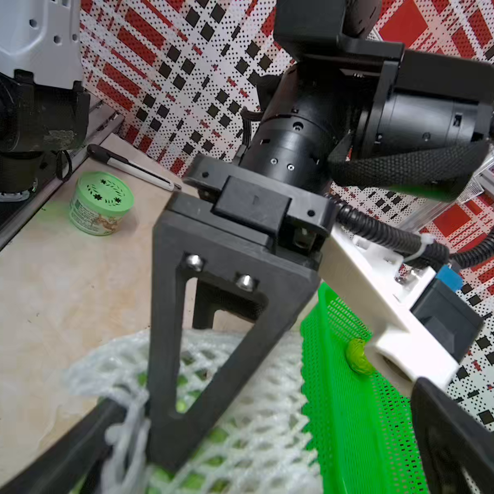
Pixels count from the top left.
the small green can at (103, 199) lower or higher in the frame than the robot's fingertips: Higher.
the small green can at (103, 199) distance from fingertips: 36 cm.
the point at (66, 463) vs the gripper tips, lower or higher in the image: Lower.
